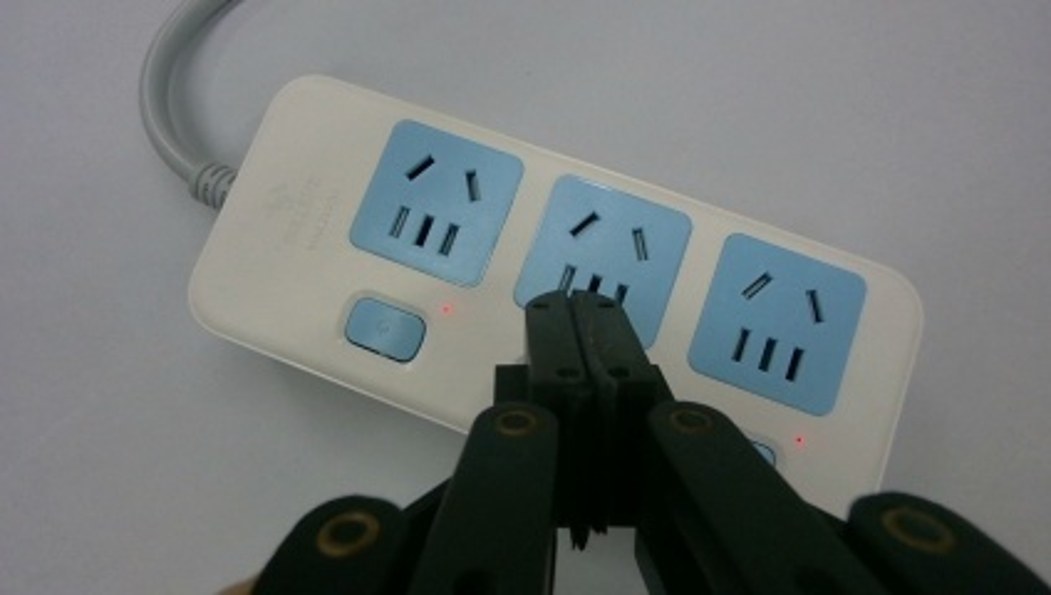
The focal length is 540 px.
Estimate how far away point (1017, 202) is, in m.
0.158
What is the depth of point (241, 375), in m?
0.154
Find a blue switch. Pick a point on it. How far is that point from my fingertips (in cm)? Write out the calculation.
Where the fingertips would meet: pixel (571, 333), depth ~ 11.4 cm
Blue switch: pixel (385, 328), depth ~ 12.5 cm
Ahead = object depth - fingertip depth = 12.5 - 11.4 = 1.1 cm
Right of the fingertips ~ -4.2 cm
Down from the fingertips ~ 0.0 cm
Total distance = sqrt(ahead**2 + right**2 + down**2) = sqrt(1.1**2 + (-4.2)**2 + 0.0**2) = 4.3 cm
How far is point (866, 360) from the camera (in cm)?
12.0
